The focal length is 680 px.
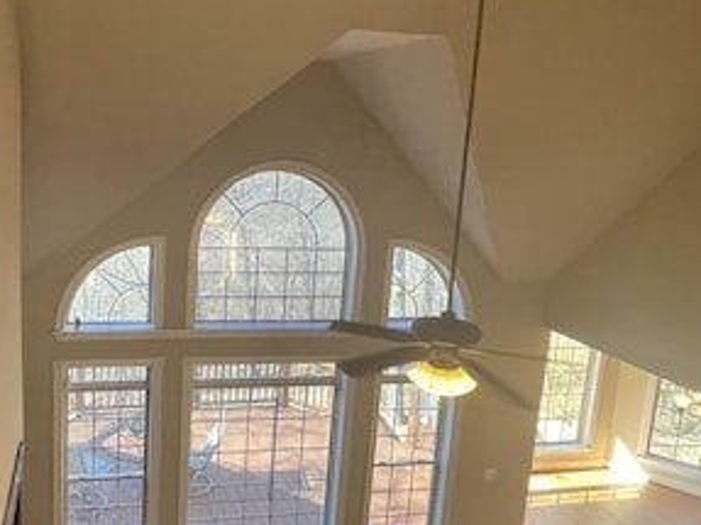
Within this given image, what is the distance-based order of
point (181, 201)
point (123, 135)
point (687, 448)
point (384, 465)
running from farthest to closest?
point (687, 448)
point (384, 465)
point (181, 201)
point (123, 135)

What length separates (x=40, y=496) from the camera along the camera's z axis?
5.14m

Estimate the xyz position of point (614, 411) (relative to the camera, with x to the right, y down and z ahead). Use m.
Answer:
(3.48, 2.07, 10.74)

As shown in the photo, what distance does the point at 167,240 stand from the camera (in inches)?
209

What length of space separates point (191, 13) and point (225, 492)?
177 inches

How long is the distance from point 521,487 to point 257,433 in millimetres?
2682

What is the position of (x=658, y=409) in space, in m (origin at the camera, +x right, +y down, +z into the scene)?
(3.97, 1.98, 10.60)

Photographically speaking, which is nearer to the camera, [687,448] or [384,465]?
[384,465]

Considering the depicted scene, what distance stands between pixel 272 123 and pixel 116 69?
2.30 metres

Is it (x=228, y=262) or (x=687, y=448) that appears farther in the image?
(x=687, y=448)

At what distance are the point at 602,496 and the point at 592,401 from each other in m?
1.34

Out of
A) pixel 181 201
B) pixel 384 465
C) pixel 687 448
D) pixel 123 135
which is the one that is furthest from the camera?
pixel 687 448

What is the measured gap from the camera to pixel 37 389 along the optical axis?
5013 millimetres

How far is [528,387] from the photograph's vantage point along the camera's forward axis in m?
7.11

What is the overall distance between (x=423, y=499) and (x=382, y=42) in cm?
455

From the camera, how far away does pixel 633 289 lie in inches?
238

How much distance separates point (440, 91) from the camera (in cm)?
437

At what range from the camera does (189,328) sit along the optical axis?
5532 mm

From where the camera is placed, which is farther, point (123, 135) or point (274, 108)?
point (274, 108)

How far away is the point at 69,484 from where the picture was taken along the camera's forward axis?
5.41 m

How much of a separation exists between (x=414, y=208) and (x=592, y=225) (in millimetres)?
1378

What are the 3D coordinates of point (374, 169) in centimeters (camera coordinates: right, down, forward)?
(14, -79, 592)

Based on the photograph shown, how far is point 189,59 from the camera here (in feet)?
10.9
